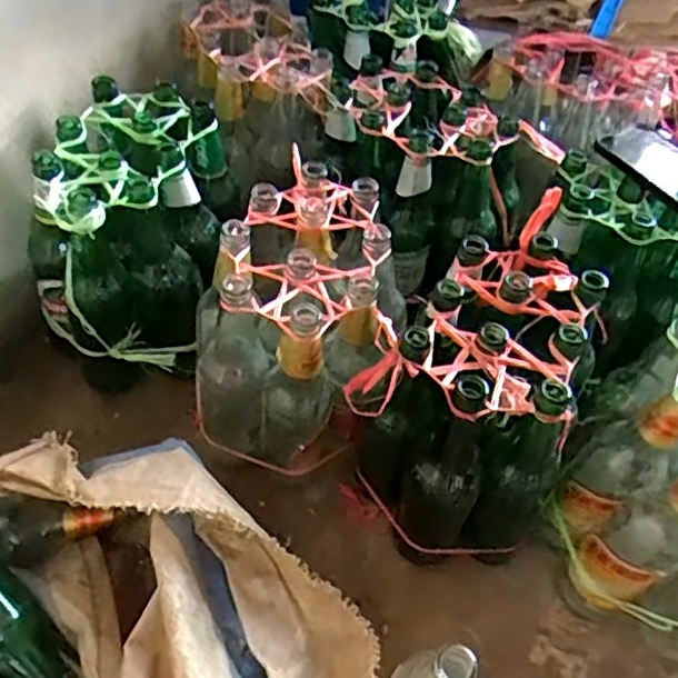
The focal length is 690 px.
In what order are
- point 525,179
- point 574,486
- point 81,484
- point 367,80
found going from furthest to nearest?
1. point 525,179
2. point 367,80
3. point 574,486
4. point 81,484

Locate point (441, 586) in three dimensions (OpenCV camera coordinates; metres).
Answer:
(0.109, 0.263, 0.731)

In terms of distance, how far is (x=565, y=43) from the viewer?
38.67 inches

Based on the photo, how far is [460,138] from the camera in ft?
2.69

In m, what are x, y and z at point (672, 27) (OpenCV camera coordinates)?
(0.451, -0.421, 0.929)

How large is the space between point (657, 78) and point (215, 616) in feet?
2.79

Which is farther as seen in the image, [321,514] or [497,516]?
[321,514]

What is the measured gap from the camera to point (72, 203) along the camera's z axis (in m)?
0.68

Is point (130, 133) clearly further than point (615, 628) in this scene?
Yes

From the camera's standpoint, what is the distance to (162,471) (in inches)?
24.31

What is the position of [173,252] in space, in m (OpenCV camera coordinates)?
(-0.185, -0.096, 0.770)

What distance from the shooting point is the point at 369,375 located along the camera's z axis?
608 mm

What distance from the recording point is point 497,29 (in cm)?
108.2

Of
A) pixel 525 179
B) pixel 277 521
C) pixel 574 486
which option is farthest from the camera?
pixel 525 179

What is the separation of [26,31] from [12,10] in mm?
29

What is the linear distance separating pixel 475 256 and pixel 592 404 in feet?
0.89

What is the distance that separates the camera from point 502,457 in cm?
63.4

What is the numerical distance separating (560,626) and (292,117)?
719mm

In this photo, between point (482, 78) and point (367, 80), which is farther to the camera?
point (482, 78)

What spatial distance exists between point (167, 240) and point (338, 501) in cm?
35.1

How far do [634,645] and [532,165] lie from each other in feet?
2.01

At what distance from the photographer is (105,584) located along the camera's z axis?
0.66m

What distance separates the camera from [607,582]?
64.4cm
